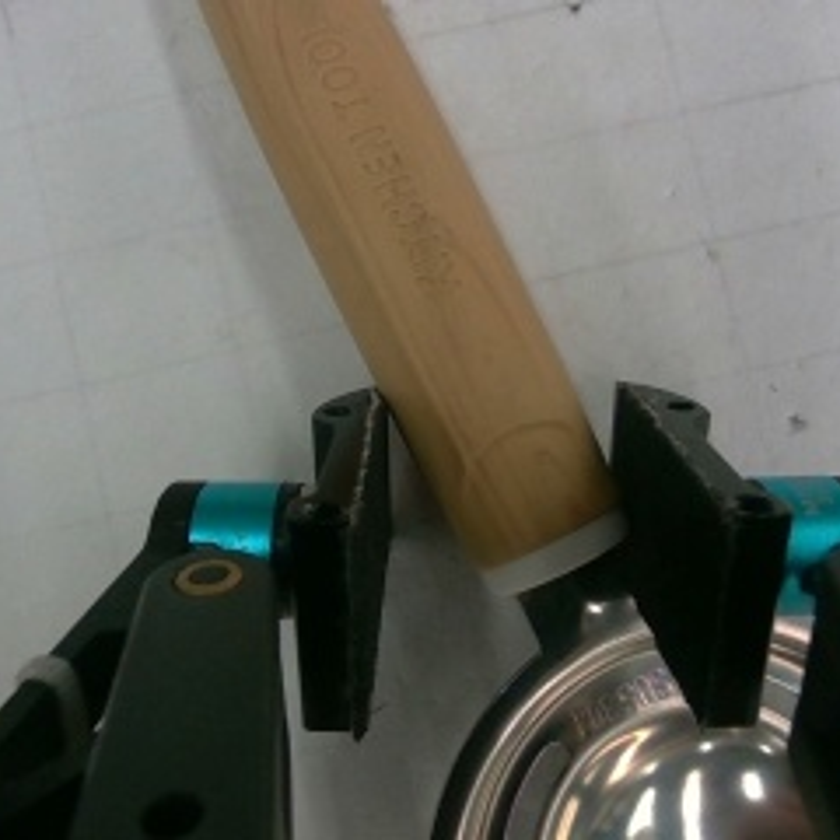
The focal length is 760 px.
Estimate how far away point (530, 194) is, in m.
0.108
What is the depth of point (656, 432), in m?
0.080
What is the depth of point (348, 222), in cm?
9.1
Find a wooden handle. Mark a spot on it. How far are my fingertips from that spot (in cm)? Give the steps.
Where the fingertips would meet: pixel (482, 463), depth: about 11.2 cm
Wooden handle: pixel (337, 103), depth: about 9.2 cm
Forward = object depth - fingertip depth = 9.2 - 11.2 = -2.0 cm
Right of the fingertips: about -1.9 cm
Down from the fingertips: about -4.5 cm
Distance = sqrt(forward^2 + right^2 + down^2) = sqrt((-2.0)^2 + (-1.9)^2 + (-4.5)^2) = 5.3 cm
